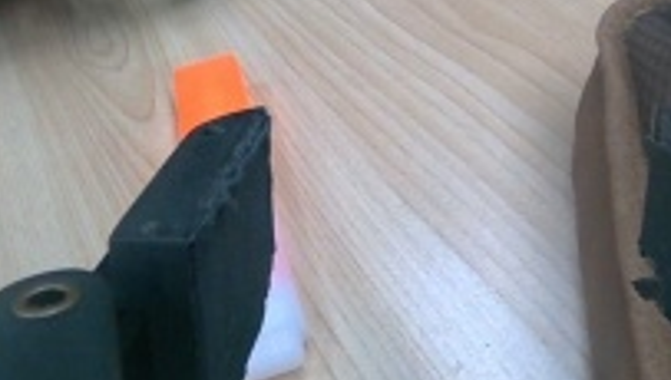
Depth to the surface at 219,80, please. (Unit: millimetres) Answer: approx. 254mm
Of the two, the surface at 623,87 and the surface at 186,104, which is closest to the camera? Answer: the surface at 623,87
how far past the surface at 414,318 is the surface at 414,18, depth-wise
(Unit: millimetres) Answer: approx. 86mm
What is the range offset of the marker at 213,87 behind the surface at 504,342, in millimetres? Answer: approx. 67mm
Work out how far the surface at 467,262 is from the camera's viewpoint. (Unit: millimetres) Answer: approx. 203mm
